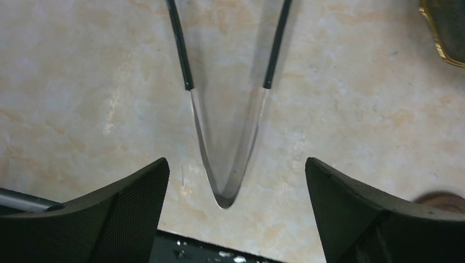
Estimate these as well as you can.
(1) Can you see if the dark scalloped gold-rimmed plate near x=443, y=12 is left of the fingertips? (Y/N)
Solution: N
(2) What's the remaining forward stroke to the dark scalloped gold-rimmed plate near x=443, y=12?
Solution: about 10.4 centimeters
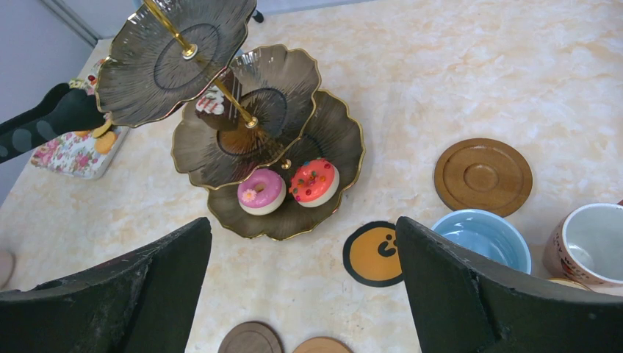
(3) Can you see if the smooth light blue mug near x=474, y=228 is left of the fingertips? (Y/N)
Solution: N
(4) What's the remaining forward stroke to the bare brown coaster near x=252, y=337?
Solution: about 2.3 centimeters
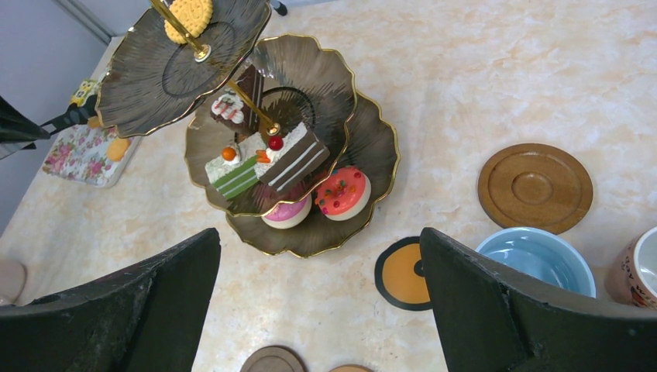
(5) Can you see if the light blue mug near x=528, y=248 is left of the fingertips? (Y/N)
Solution: N
(6) What's the remaining forward stroke to the orange-brown mug near x=631, y=280?
Solution: about 3.0 centimeters
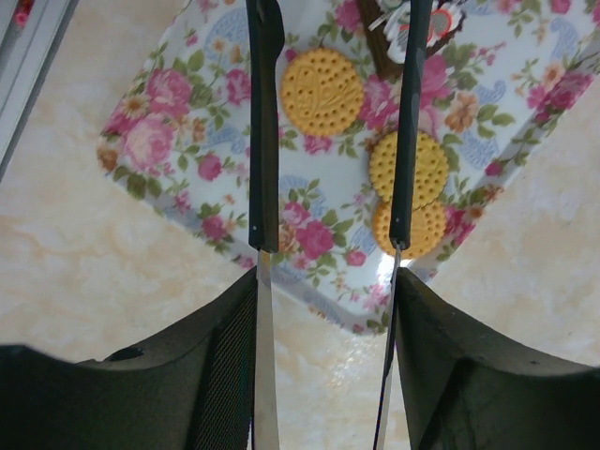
(7) What's the remaining forward stroke to the round yellow biscuit near x=321, y=82?
Solution: about 12.7 centimeters
